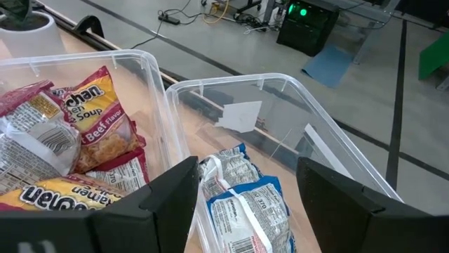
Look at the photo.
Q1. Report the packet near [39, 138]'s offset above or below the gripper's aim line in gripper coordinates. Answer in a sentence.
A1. Go 2.3 centimetres down.

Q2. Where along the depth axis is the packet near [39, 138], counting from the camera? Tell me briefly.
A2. 19.9 centimetres or so.

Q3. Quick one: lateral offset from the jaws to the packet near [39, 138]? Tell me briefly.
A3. About 17.8 centimetres to the left, I think.

